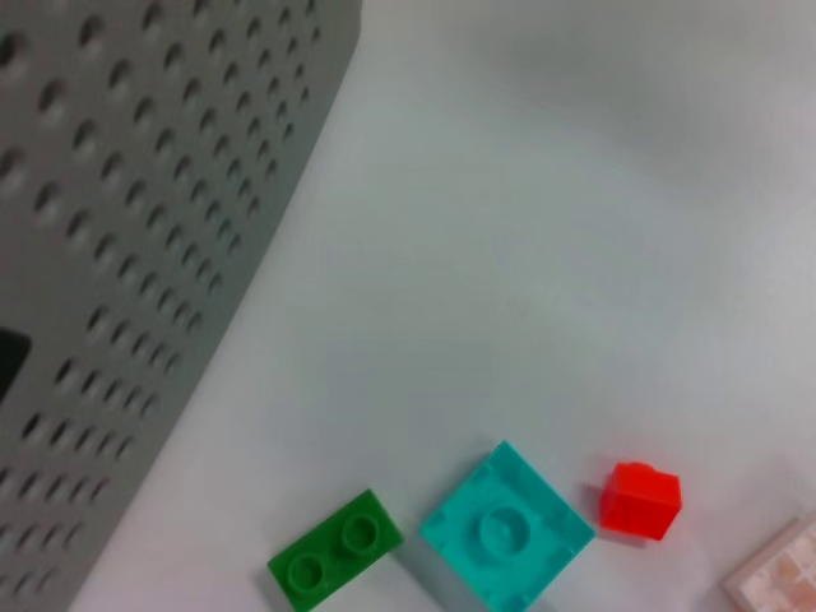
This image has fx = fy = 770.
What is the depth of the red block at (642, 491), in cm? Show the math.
Actual size ≈ 1.7 cm
Endpoints: (632, 535), (649, 467)
Size in pixels = √((649 − 632)² + (535 − 467)²) = 70 px
Distance from the camera = focal length × actual size / size in pixels = 770 × 1.7 / 70 = 18.7 cm
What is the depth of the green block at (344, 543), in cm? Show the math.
Actual size ≈ 3.1 cm
Endpoints: (283, 590), (386, 513)
Size in pixels = √((386 − 283)² + (590 − 513)²) = 129 px
Distance from the camera = focal length × actual size / size in pixels = 770 × 3.1 / 129 = 18.5 cm
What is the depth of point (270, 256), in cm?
21.7
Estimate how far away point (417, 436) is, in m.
0.207
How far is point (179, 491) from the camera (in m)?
0.204
